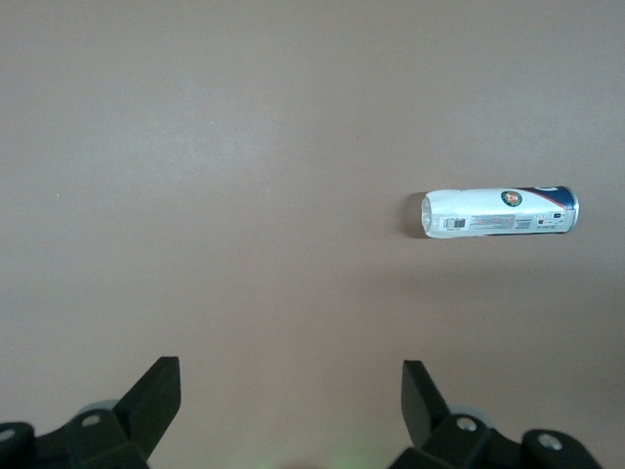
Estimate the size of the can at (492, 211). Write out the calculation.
True span: about 22.5 cm
Opposite edges: (422, 214), (578, 209)
Apparent span = sqrt((578 - 422)^2 + (214 - 209)^2) = 156 px
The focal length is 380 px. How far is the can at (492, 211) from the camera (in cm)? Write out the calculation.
Depth = focal length * true span / apparent span = 380 * 22.5 / 156 = 54.8 cm
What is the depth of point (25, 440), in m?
0.097
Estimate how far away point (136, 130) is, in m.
0.609
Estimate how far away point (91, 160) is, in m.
0.617
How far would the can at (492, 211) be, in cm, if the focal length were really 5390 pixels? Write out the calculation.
Depth = focal length * true span / apparent span = 5390 * 22.5 / 156 = 777.4 cm
